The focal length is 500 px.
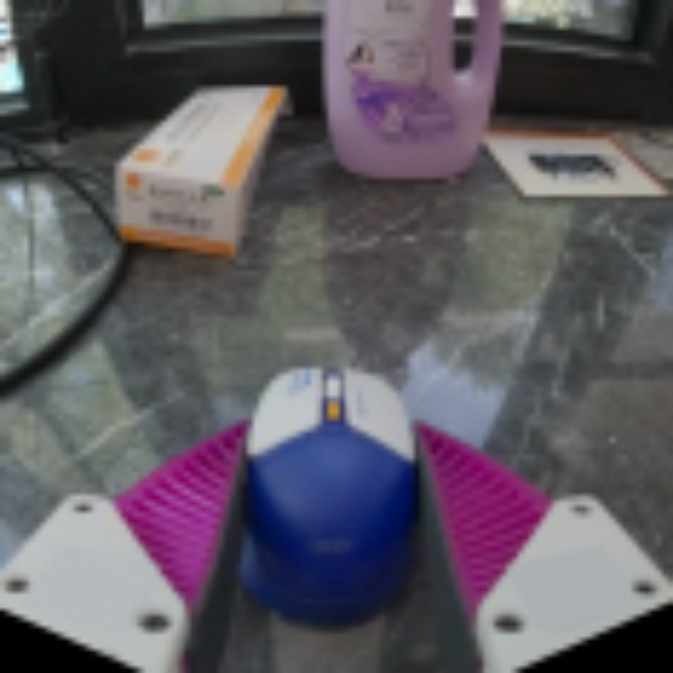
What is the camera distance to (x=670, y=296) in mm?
275

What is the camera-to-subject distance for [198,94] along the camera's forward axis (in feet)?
1.148

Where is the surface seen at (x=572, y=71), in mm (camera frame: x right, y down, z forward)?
(239, -251, 409)

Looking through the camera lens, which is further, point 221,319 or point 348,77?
point 348,77

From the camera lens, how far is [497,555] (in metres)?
0.095

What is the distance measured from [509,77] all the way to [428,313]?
29.4 centimetres

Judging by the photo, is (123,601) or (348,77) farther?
(348,77)

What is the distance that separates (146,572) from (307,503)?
0.054 m

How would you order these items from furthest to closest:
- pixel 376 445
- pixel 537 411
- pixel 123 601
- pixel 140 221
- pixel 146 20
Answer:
1. pixel 146 20
2. pixel 140 221
3. pixel 537 411
4. pixel 376 445
5. pixel 123 601

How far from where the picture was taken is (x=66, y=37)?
32.4 centimetres

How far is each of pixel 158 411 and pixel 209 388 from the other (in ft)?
0.088

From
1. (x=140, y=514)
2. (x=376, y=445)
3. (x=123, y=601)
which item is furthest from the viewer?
(x=376, y=445)

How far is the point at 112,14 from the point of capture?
319 millimetres

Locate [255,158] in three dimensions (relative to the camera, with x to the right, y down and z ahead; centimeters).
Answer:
(-5.0, -10.8, 29.3)

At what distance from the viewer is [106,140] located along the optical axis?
394 mm

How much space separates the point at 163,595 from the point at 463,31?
0.471 metres

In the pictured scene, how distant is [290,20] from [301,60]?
0.052 m

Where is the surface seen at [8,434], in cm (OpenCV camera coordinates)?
(-15.4, 5.4, 20.0)

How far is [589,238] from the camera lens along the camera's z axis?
1.033 ft

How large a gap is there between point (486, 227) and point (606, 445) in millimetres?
171

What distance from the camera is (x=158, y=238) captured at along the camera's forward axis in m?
0.284

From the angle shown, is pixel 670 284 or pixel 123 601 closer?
pixel 123 601

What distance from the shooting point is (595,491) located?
19.1cm
